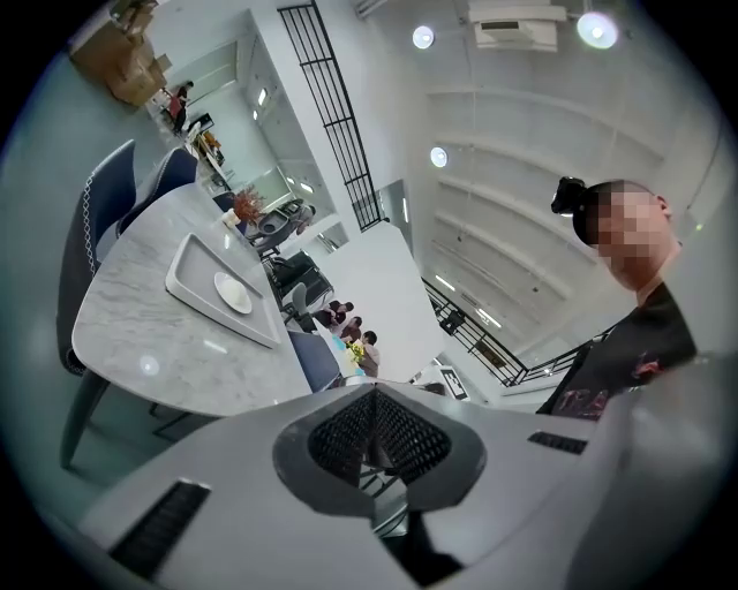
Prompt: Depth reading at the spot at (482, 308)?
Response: Roughly 590 cm

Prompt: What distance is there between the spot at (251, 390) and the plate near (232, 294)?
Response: Roughly 31 cm

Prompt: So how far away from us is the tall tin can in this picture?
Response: No tall tin can in view

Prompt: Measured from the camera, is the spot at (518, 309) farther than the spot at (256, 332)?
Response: Yep

